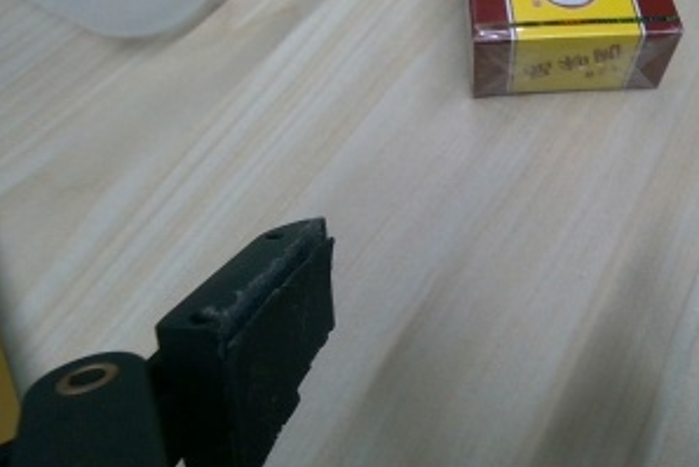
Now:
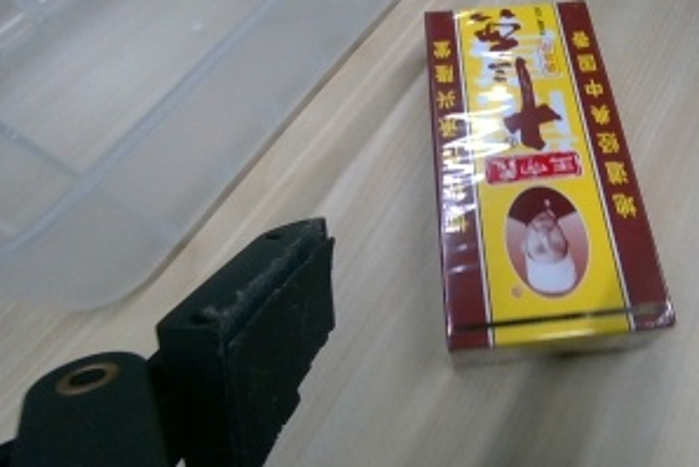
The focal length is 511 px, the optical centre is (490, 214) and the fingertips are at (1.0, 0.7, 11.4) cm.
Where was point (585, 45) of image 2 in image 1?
out of view
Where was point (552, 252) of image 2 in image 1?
out of view
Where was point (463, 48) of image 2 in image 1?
out of view
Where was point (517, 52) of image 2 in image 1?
out of view
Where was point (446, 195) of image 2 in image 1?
out of view
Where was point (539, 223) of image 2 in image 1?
out of view
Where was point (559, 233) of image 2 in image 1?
out of view
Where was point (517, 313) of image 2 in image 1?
[537, 17]
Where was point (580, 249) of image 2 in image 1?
out of view
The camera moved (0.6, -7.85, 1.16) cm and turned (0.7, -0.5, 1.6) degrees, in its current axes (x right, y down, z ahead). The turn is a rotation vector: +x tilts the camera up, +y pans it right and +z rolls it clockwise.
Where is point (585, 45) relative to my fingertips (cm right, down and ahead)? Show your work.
Match in image 1: out of view, so can't triangulate
Depth by eye ≈ 17.3 cm
Right of the camera = (x - centre x) * depth / focal length = (585 - 490) * 17.3 / 511 = 3.2 cm
Down from the camera = (y - centre y) * depth / focal length = (45 - 214) * 17.3 / 511 = -5.7 cm
From the fingertips = (right, down, depth) - fingertips = (3.2, -5.7, 17.3) - (1.0, 0.7, 11.4) = (2.2, -6.4, 5.9) cm
Between the fingers? no
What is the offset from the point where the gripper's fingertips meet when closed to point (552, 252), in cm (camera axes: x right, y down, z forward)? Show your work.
Match in image 1: out of view, so can't triangulate
Depth by eye ≈ 13.8 cm
Right of the camera = (x - centre x) * depth / focal length = (552 - 490) * 13.8 / 511 = 1.7 cm
Down from the camera = (y - centre y) * depth / focal length = (252 - 214) * 13.8 / 511 = 1.0 cm
From the fingertips = (right, down, depth) - fingertips = (1.7, 1.0, 13.8) - (1.0, 0.7, 11.4) = (0.7, 0.3, 2.4) cm
Between the fingers? no
